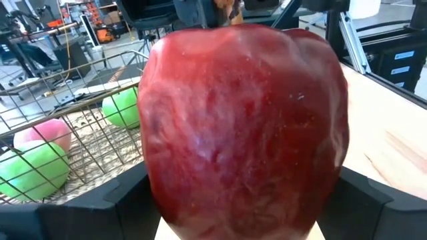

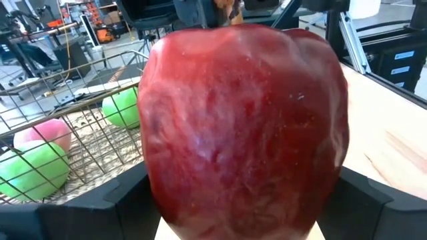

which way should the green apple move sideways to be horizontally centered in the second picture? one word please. right
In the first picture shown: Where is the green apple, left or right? left
